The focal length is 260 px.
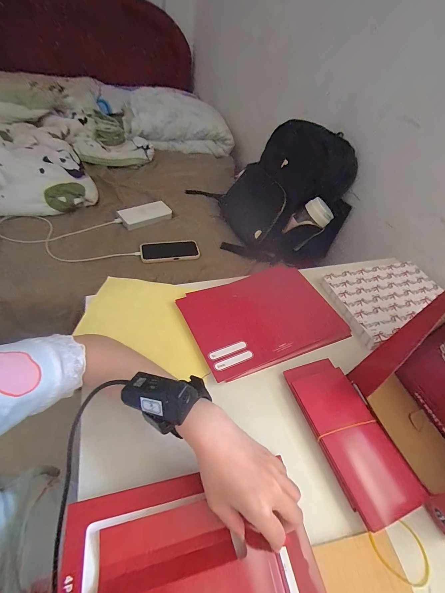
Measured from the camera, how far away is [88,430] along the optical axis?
0.32 m

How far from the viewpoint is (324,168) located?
2.550 ft

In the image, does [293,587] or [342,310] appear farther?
[342,310]

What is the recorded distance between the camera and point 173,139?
1.29m

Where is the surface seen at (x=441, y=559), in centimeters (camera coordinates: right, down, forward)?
(23.9, 28.8, 28.8)

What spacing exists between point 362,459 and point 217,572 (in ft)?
0.67

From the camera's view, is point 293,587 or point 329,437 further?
point 329,437

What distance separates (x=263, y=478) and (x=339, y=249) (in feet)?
2.37

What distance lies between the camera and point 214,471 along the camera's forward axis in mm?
244

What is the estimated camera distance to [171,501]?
27.4cm

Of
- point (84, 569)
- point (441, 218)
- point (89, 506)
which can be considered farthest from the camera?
point (441, 218)

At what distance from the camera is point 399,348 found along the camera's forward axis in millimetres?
318

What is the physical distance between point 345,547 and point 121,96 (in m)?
1.97

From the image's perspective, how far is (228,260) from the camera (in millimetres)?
791

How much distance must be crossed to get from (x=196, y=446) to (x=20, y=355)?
201 millimetres

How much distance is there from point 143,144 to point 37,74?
1.05 meters

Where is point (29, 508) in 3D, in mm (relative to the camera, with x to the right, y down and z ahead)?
(-261, 288, 357)

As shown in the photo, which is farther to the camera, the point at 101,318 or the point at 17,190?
the point at 17,190

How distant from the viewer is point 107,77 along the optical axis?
1583 millimetres

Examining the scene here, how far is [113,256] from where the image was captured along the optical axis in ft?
2.36

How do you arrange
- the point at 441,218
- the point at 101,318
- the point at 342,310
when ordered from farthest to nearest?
1. the point at 441,218
2. the point at 342,310
3. the point at 101,318

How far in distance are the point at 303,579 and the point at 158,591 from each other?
0.14 m

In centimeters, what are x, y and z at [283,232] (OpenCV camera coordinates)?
(18.0, -19.0, 78.2)
